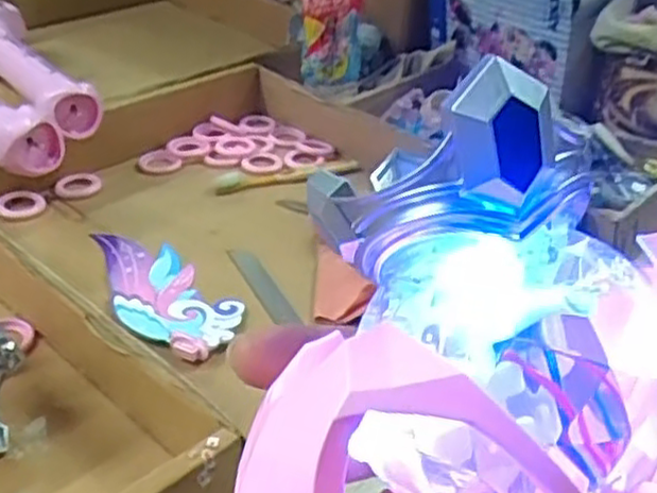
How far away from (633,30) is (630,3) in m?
0.035

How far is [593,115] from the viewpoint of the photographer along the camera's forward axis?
0.779m

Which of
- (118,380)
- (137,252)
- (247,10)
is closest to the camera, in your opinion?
(118,380)

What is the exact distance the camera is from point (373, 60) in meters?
0.839

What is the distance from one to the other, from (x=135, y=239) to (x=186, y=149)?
0.453 feet

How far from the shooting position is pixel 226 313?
0.526 meters

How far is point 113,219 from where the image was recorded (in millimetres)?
618

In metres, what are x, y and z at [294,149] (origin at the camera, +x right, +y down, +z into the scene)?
(-0.032, -0.090, 0.727)

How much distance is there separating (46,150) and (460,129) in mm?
472

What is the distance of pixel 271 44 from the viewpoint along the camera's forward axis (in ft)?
3.070

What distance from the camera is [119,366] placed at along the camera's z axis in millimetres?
428

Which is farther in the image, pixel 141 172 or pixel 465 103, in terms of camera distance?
pixel 141 172

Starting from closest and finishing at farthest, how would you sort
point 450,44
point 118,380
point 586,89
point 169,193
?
point 118,380, point 169,193, point 586,89, point 450,44

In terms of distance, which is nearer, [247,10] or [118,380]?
[118,380]

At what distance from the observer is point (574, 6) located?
0.731 metres

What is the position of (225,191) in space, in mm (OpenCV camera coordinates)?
(-87, -46, 661)

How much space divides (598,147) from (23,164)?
480mm

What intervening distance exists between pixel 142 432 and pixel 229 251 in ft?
0.597

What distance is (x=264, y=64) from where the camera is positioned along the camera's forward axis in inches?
30.25

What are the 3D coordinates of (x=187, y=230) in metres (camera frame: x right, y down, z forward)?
(-0.111, -0.013, 0.616)

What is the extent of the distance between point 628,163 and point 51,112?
0.513 m

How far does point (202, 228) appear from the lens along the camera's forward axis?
618mm

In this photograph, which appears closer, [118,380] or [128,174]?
[118,380]
